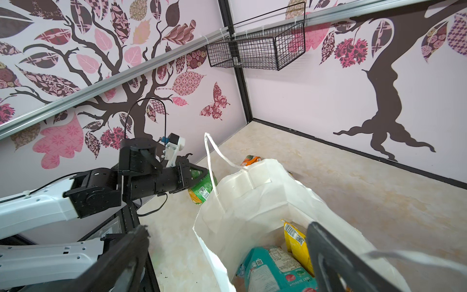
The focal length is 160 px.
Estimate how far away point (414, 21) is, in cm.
37.3
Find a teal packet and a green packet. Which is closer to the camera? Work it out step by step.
Teal packet: pixel (273, 270), depth ≈ 32.4 cm
Green packet: pixel (202, 185), depth ≈ 46.5 cm
Compare the depths: 32.4 < 46.5
Closer to the camera: teal packet
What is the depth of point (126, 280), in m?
0.08
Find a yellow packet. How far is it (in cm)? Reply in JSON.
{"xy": [294, 243], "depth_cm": 34.8}
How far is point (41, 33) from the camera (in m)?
0.45
